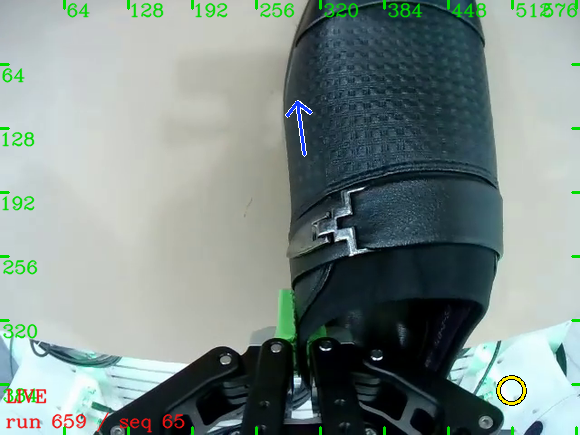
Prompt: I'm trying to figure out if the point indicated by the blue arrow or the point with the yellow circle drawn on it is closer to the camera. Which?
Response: the point indicated by the blue arrow

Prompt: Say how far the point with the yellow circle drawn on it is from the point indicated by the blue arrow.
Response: around 525 millimetres

